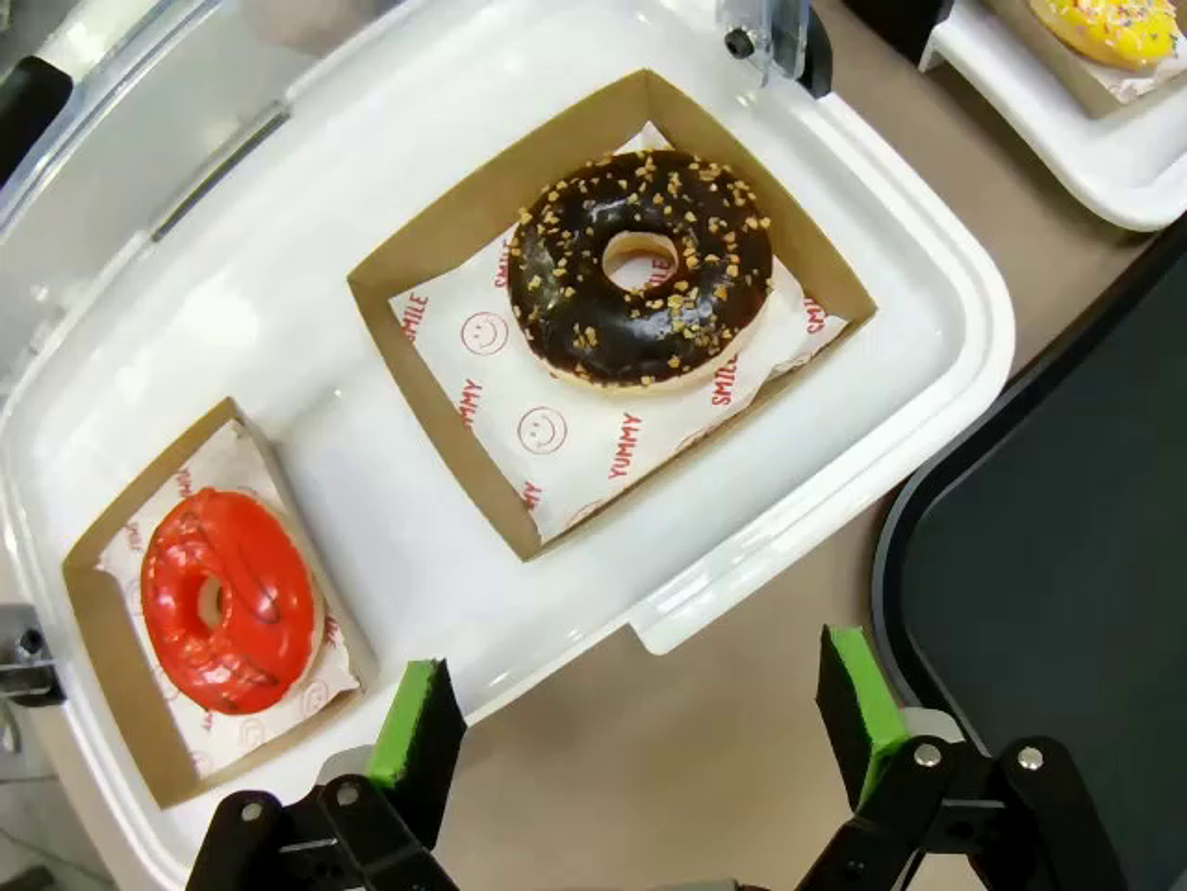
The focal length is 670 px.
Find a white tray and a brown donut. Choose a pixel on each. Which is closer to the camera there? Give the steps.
White tray: pixel (236, 307), depth ≈ 28.6 cm
Brown donut: pixel (607, 335), depth ≈ 21.0 cm
Depths: 21.0 < 28.6
Closer to the camera: brown donut
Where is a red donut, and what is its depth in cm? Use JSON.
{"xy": [229, 594], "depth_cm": 22.1}
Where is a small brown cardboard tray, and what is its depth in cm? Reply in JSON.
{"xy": [145, 724], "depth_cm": 24.8}
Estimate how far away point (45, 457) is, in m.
0.302
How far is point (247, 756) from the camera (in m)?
0.249
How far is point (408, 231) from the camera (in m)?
0.236
